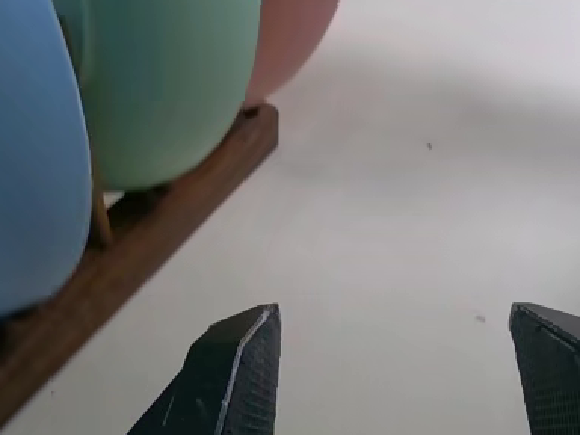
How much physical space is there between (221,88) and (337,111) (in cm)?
15.3

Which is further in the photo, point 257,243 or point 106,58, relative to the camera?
point 257,243

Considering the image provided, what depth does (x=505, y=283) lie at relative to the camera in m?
0.227

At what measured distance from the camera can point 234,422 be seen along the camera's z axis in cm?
6.9

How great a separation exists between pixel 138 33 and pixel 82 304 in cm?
8.3

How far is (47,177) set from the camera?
12.8 cm

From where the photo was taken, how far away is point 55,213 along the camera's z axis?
136 mm

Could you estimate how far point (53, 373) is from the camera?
0.184 m

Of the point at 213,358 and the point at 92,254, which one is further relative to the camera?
the point at 92,254

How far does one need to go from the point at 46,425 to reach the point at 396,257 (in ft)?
0.449

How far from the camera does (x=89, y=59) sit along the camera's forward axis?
16.0 centimetres

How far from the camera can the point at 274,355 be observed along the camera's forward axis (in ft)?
0.339

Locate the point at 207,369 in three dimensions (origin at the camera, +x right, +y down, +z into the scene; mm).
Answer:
(-10, 19, 75)

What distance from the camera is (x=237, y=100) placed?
201 mm

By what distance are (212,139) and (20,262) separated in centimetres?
8.3

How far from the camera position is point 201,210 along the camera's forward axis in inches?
9.65

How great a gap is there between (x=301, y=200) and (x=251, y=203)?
2.2 centimetres

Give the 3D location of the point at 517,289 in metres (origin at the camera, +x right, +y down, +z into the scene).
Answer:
(0.088, 0.028, 0.224)

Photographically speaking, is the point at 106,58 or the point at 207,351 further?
the point at 106,58

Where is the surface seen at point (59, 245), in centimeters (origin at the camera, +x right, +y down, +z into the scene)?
(-5.4, 0.7, 14.6)

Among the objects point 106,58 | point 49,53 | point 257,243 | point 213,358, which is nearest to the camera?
point 213,358

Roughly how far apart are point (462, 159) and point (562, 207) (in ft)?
0.180

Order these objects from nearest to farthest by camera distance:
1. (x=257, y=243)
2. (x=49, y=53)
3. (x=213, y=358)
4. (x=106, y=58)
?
(x=213, y=358), (x=49, y=53), (x=106, y=58), (x=257, y=243)
